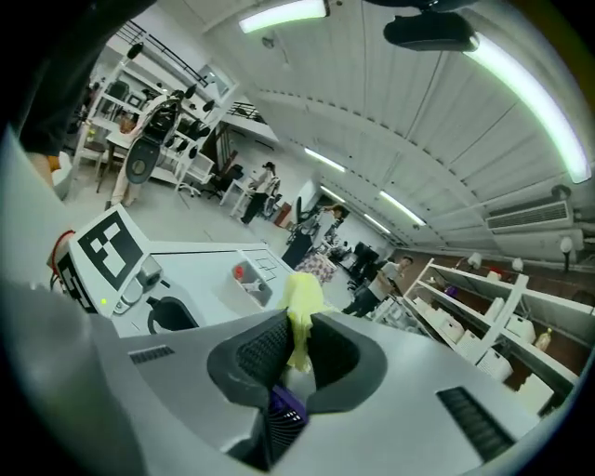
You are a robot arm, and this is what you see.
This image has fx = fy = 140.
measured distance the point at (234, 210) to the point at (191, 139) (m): 1.8
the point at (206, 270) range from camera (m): 0.4
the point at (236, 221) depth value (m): 3.2
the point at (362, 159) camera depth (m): 2.8
